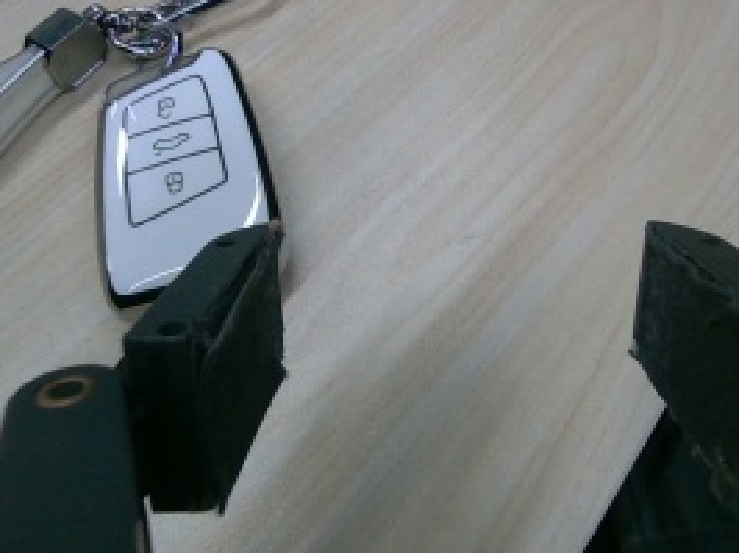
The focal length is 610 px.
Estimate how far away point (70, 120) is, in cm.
16.2
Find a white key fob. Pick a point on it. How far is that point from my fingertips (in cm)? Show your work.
Where the fingertips would meet: pixel (465, 259), depth ≈ 11.4 cm
White key fob: pixel (187, 190), depth ≈ 13.6 cm
Ahead = object depth − fingertip depth = 13.6 − 11.4 = 2.2 cm
Right of the fingertips ≈ -6.1 cm
Down from the fingertips ≈ -1.4 cm
Total distance = √(ahead² + right² + down²) = √(2.2² + (-6.1)² + (-1.4)²) = 6.6 cm
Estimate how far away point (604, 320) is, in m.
0.14
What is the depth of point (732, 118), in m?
0.18
